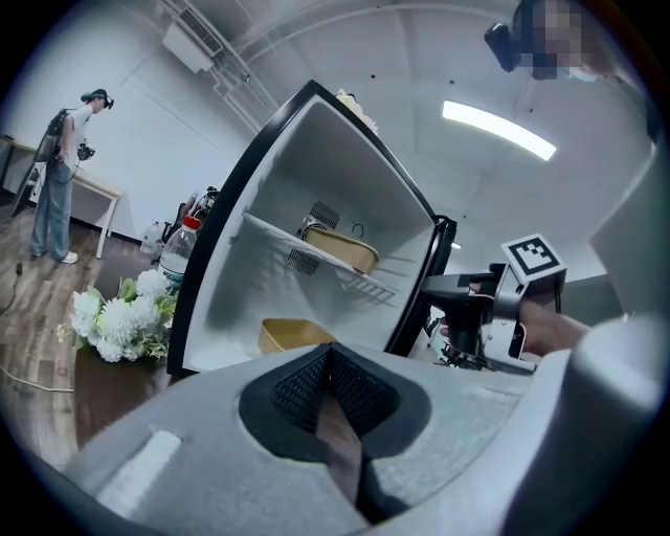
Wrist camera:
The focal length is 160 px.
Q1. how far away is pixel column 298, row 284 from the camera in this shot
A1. 43.6 cm

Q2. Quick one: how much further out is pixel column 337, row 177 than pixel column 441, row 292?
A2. 15.4 cm

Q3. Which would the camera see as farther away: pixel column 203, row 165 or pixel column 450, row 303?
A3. pixel column 203, row 165

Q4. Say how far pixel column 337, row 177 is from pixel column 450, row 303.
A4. 33.6 cm

